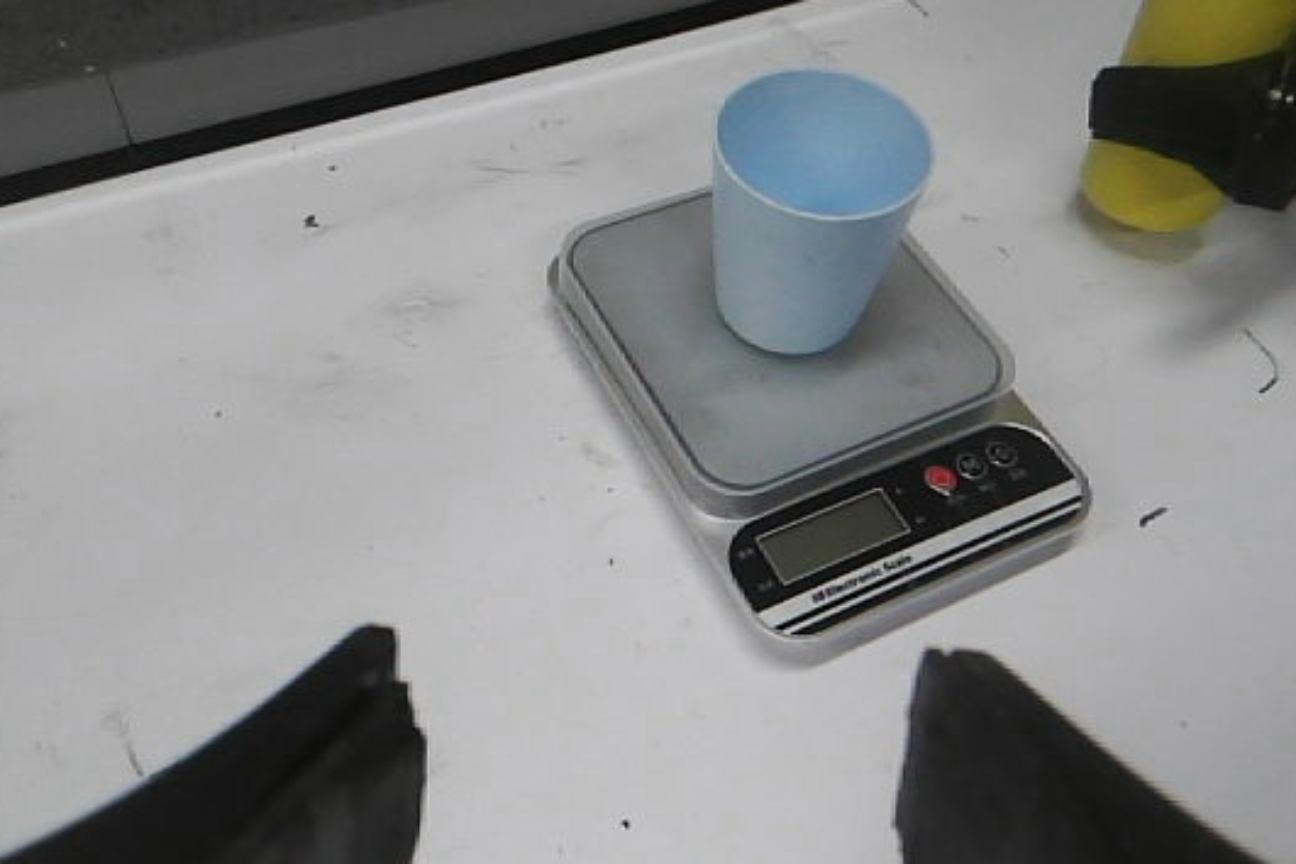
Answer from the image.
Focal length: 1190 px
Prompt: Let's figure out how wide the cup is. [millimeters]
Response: 68 mm

